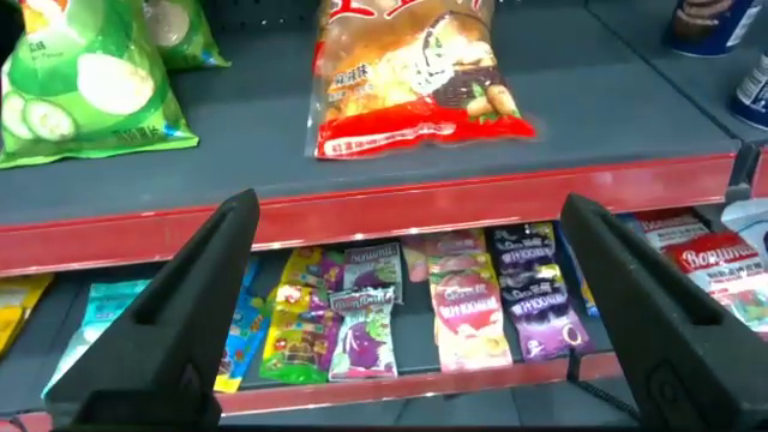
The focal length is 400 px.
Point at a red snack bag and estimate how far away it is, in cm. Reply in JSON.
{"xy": [415, 72], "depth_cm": 29.2}
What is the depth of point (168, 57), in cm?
40.1
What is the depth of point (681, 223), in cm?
71.4
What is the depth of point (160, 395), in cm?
6.7
